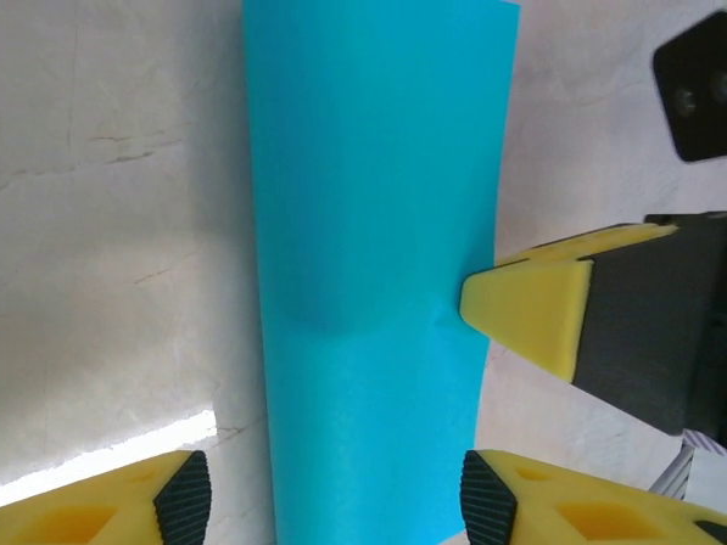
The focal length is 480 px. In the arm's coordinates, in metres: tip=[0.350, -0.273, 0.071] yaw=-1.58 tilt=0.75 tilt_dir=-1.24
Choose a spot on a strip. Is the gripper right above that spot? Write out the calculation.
Strip: pixel (368, 304)
Where the gripper would land: (208, 391)
Gap right in the image ≈ 0.034 m
Gap up in the image ≈ 0.023 m
Image right, in the arm's axes = (cos(yaw), sin(yaw)) = (cos(-1.58), sin(-1.58)) = (-0.009, -1.000)
Image up, in the arm's axes = (-sin(yaw), cos(yaw)) = (1.000, -0.009)
Move = gap right · image right + gap up · image up = 0.034 · (-0.009, -1.000) + 0.023 · (1.000, -0.009) = (0.023, -0.034) m
Goal = tip + move = (0.350, -0.273) + (0.023, -0.034) = (0.373, -0.307) m
Length of the move = √(0.023² + (-0.034)²) = 0.041 m
Lined up (within 0.02 m)? 0.041 ≥ 0.02, so no
